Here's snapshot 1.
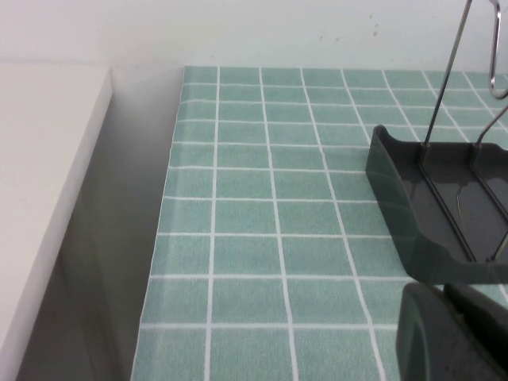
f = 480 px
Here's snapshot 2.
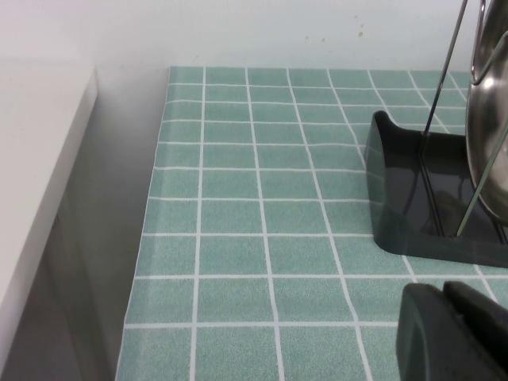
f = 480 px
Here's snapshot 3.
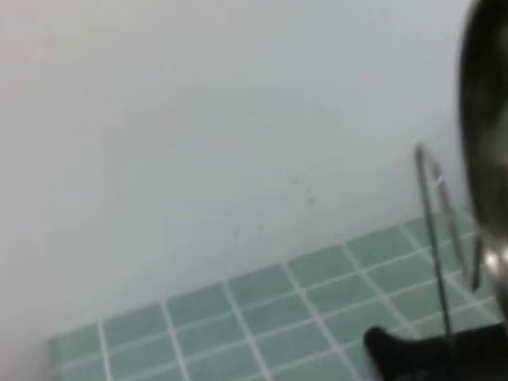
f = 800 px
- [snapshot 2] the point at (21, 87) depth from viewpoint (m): 0.531
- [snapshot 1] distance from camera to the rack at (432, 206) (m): 0.414
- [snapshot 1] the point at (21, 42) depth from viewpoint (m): 0.565
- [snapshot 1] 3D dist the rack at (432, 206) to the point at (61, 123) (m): 0.361
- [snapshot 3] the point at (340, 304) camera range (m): 0.578
